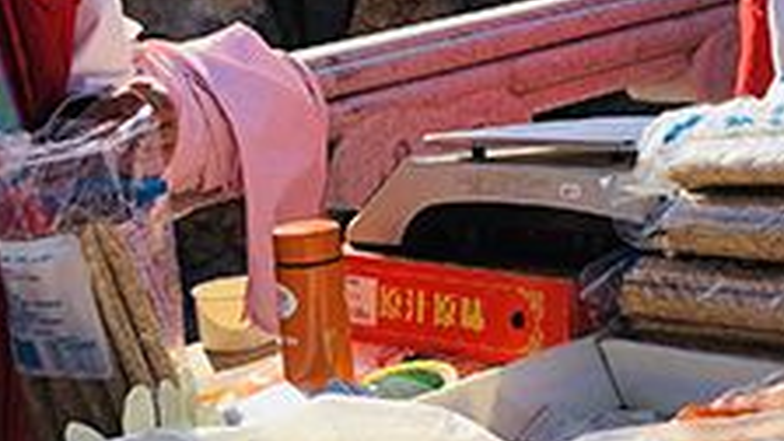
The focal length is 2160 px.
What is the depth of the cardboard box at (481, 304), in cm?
278.9
